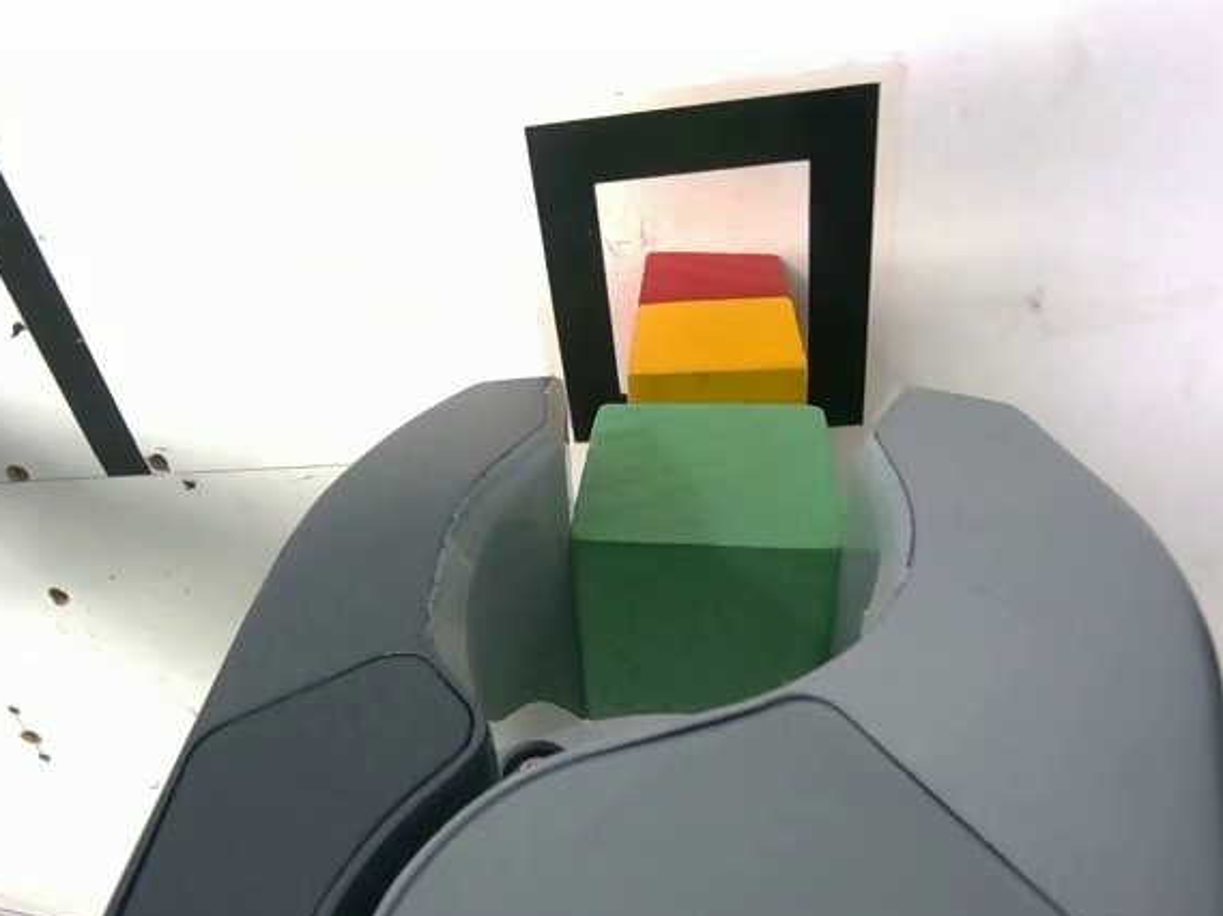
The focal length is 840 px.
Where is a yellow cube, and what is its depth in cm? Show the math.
Position in the image: (723, 353)
Edges: (630, 350), (802, 350)
Apparent size = 802 - 630 = 172 px
True size ~ 4.0 cm
Depth = focal length * true size / apparent size = 840 * 4.0 / 172 = 19.5 cm
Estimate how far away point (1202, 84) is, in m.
0.214
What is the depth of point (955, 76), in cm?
21.9
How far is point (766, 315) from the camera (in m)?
0.207
